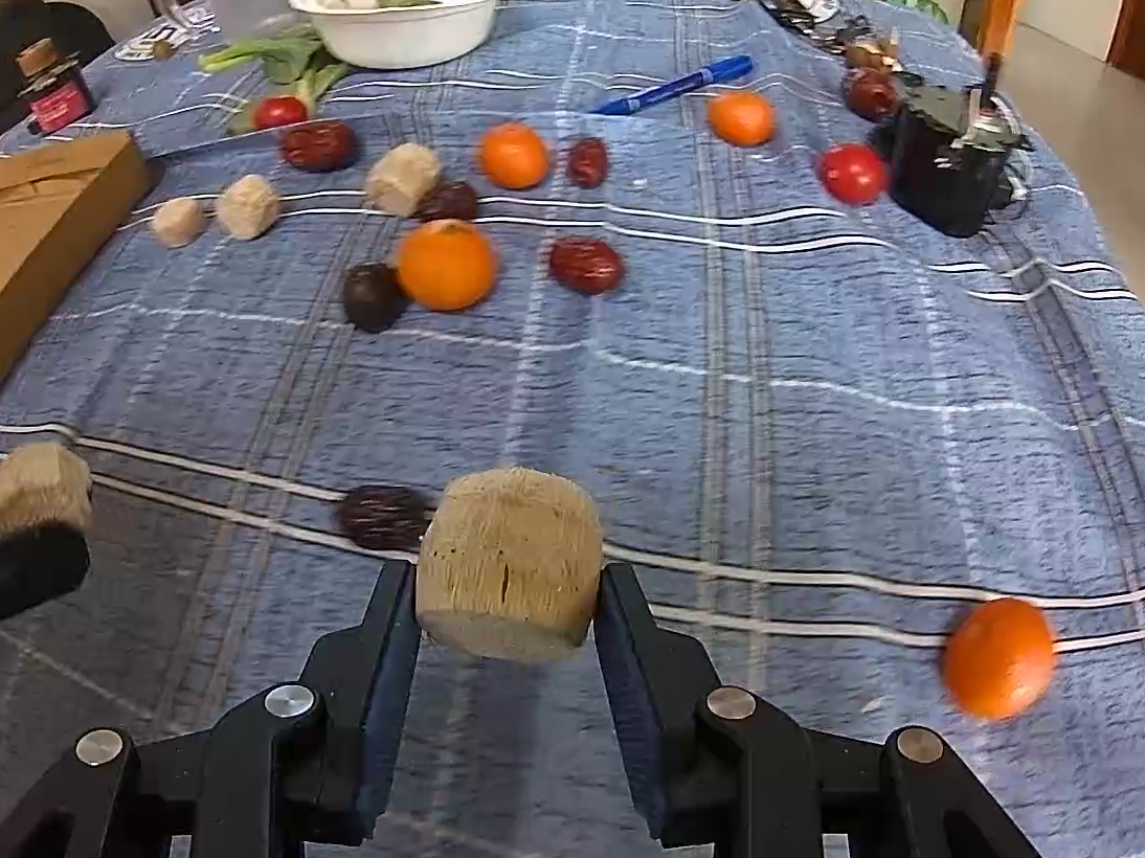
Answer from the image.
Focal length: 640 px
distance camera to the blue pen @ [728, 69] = 33.9 cm
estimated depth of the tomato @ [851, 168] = 24.5 cm
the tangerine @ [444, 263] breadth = 3.7 cm
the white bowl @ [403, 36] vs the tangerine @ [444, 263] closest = the tangerine
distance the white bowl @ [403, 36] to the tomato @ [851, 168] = 26.7 cm
